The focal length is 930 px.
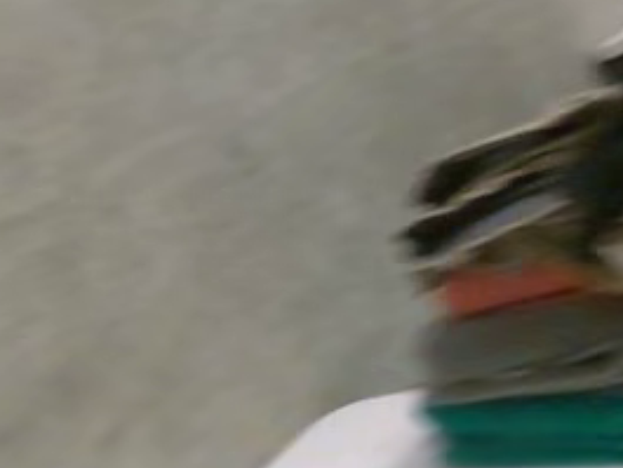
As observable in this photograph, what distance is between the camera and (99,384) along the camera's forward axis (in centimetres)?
75.8

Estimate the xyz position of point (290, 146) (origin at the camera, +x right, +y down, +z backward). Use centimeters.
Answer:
(-2.5, -9.6, -101.3)

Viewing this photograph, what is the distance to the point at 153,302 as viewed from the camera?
32.34 inches

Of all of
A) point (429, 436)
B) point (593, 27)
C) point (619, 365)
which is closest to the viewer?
point (619, 365)

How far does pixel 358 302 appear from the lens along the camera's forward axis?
3.353 ft

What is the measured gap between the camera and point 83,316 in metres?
0.763

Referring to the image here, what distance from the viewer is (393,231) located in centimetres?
110.4

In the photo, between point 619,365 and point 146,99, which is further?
point 146,99

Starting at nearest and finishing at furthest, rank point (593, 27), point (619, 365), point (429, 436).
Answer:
point (619, 365) < point (429, 436) < point (593, 27)

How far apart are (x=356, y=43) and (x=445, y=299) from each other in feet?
1.989

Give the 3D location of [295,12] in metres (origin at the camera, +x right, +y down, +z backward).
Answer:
(-0.020, -0.264, -1.087)

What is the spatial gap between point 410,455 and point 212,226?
30.0 centimetres

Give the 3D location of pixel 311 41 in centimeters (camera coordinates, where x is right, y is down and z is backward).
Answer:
(-0.1, -23.1, -109.5)

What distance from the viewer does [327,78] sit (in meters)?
1.097

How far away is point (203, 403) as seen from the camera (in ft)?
2.724

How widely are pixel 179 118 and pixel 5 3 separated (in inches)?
8.00

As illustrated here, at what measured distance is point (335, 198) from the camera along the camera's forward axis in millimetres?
1042

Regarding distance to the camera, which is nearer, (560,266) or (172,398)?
(560,266)

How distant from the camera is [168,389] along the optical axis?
0.807 m

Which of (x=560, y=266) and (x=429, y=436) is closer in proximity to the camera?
(x=560, y=266)

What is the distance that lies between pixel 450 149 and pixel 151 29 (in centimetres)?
48.8

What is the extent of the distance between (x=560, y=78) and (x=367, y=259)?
0.667 m

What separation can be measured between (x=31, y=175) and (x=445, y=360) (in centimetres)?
37.4
